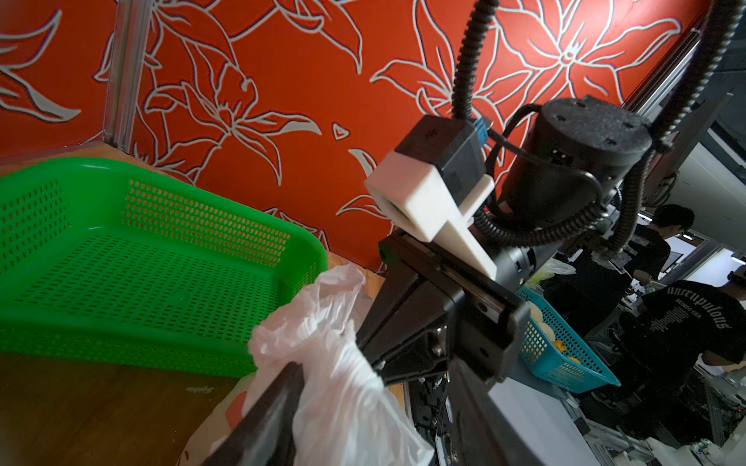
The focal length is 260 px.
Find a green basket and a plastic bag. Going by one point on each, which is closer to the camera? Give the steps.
Green basket: pixel (146, 270), depth ≈ 37.8 cm
Plastic bag: pixel (353, 426), depth ≈ 8.2 cm
Depths: 8.2 < 37.8
Closer to the camera: plastic bag
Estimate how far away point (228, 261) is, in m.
0.470
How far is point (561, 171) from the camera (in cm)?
15.4
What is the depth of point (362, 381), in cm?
9.3
